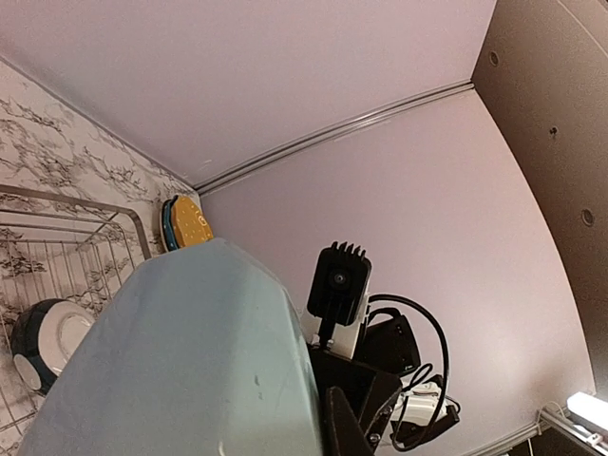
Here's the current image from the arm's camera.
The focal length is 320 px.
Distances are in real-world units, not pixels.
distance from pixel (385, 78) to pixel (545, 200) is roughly 167.9 centimetres
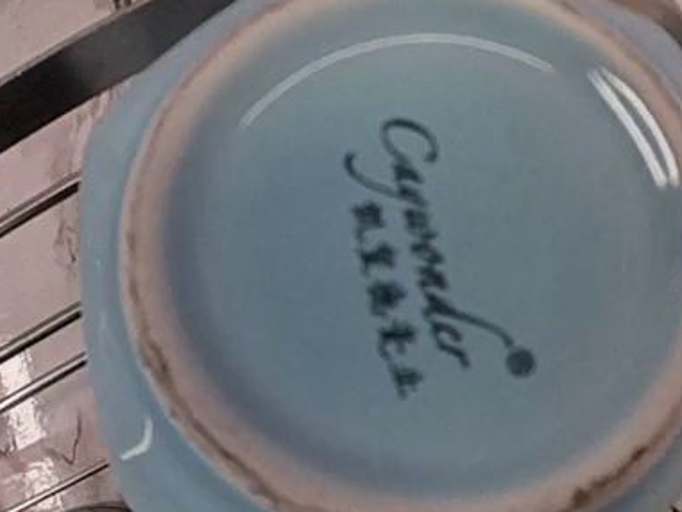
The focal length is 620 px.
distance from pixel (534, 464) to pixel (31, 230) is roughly 20.1 centimetres
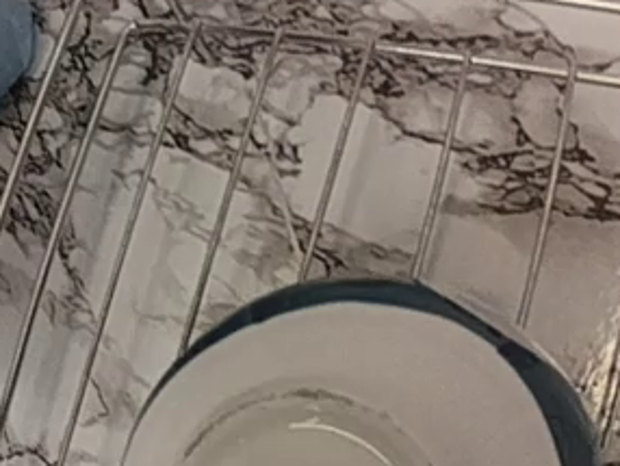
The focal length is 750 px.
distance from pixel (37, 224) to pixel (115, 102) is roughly 5.5 centimetres
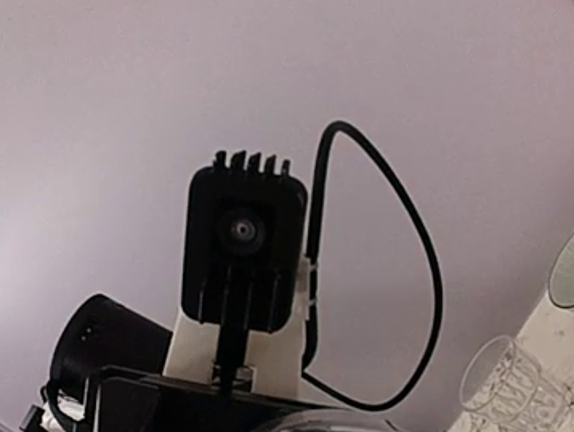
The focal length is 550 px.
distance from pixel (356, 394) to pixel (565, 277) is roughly 33.2 centimetres
